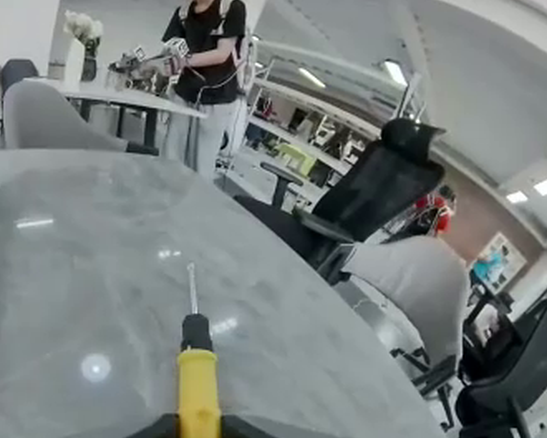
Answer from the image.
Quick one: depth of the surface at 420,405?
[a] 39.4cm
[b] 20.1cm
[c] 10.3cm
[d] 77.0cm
b
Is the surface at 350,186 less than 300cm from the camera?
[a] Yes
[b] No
a
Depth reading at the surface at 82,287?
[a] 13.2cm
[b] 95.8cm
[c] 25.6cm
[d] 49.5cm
a
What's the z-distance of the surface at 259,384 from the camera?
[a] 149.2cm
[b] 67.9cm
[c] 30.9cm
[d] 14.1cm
d
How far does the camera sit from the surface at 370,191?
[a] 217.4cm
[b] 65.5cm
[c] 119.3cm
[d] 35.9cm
c
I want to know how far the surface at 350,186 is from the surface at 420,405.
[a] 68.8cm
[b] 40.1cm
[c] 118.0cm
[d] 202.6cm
c
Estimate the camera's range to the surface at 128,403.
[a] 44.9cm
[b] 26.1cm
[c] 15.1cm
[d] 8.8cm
d
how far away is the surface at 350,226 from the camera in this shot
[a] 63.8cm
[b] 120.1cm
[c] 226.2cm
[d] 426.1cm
b
